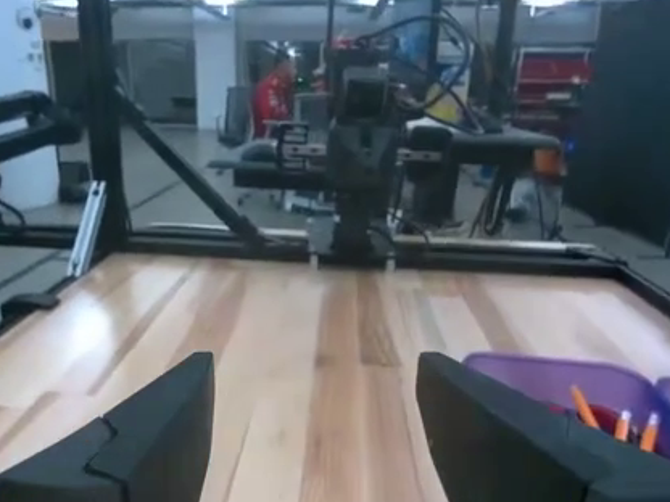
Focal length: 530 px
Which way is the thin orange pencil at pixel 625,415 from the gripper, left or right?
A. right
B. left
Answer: A.
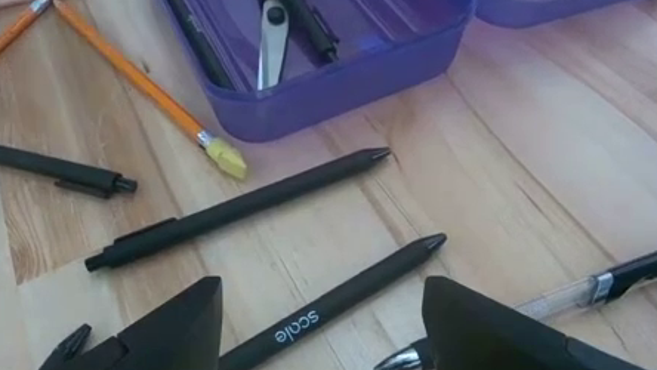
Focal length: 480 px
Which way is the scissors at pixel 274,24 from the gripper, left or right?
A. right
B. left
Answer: B.
